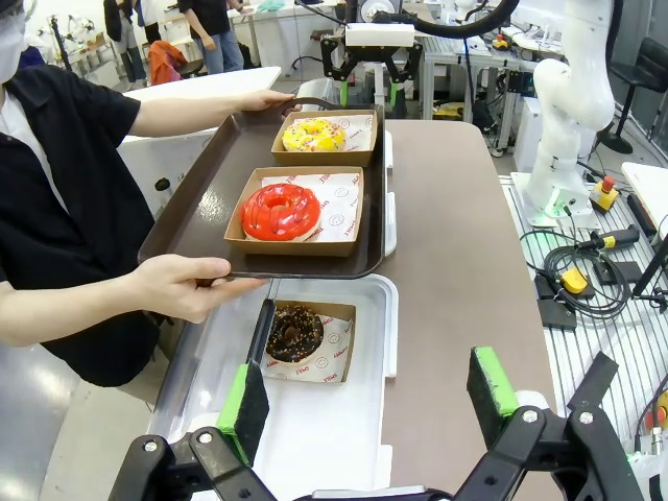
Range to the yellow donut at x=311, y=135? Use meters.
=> ~0.52 m.
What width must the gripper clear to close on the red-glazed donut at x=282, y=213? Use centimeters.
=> ~9 cm.
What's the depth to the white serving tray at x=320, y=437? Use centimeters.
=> ~46 cm.
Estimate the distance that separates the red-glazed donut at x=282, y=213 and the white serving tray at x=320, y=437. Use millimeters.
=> ~292 mm.
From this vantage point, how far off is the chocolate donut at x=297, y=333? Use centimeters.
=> ~55 cm.
